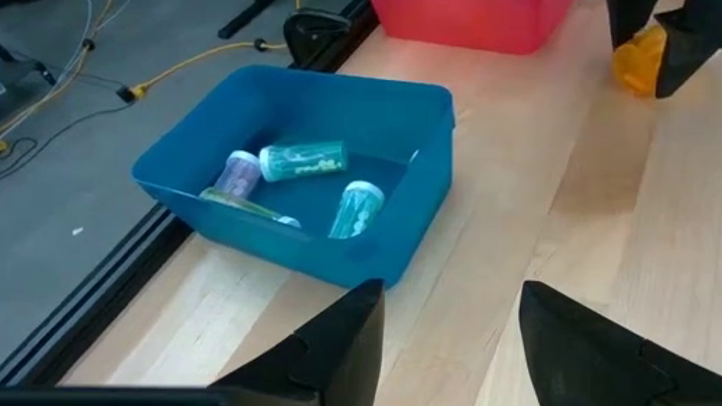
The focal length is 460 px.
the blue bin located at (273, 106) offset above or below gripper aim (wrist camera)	up by 0.8 inches
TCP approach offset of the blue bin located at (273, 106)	10.9 inches
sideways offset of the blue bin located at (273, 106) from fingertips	left by 4.8 inches
